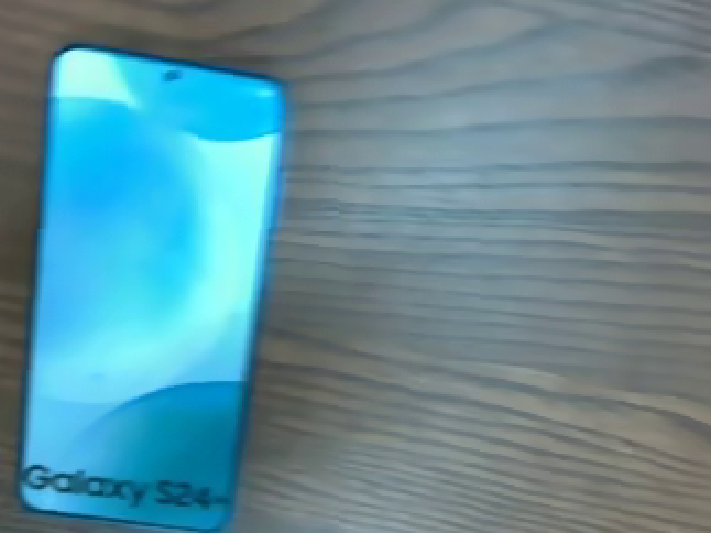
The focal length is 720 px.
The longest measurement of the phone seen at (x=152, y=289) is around 0.16 m.
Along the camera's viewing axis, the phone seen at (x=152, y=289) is 0.24 m out.
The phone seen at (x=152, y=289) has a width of 0.07 m.
